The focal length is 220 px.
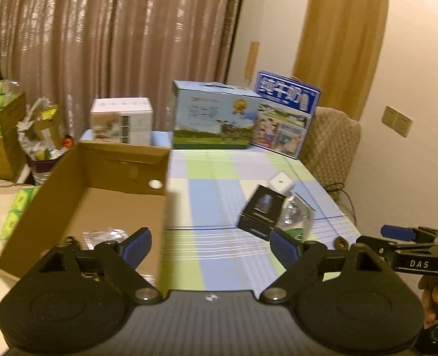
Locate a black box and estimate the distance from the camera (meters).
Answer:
(261, 212), 0.465 meters

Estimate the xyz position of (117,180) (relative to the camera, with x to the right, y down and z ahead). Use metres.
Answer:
(-0.232, 0.005, 0.464)

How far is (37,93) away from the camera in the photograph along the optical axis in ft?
3.710

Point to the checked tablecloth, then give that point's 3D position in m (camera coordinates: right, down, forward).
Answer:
[217, 197], at (-0.004, 0.048, 0.547)

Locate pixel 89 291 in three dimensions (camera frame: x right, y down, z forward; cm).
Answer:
(-4.0, 3.6, 5.3)

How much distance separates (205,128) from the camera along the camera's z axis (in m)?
0.686

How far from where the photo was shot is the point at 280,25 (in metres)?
0.789

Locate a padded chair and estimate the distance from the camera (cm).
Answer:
(331, 144), 93.6 cm

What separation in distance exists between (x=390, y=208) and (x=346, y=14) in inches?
35.37

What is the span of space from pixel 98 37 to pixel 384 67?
5.589ft

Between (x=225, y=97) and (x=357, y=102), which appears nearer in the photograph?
(x=225, y=97)

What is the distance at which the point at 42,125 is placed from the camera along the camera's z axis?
2.628 ft

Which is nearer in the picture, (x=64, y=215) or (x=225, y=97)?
(x=64, y=215)

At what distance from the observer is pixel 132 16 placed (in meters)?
1.091

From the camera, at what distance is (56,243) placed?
310mm

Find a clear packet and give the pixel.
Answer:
(107,235)

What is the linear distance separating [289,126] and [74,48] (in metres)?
1.460

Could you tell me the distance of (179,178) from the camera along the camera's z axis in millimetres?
578

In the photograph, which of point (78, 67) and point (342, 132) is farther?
point (78, 67)

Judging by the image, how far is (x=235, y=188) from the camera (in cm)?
58.9

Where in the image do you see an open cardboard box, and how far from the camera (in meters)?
(79, 209), 0.407 meters

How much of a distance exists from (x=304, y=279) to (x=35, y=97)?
1.881 meters

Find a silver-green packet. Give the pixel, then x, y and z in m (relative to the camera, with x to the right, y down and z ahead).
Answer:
[294, 217], at (0.175, 0.091, 0.478)
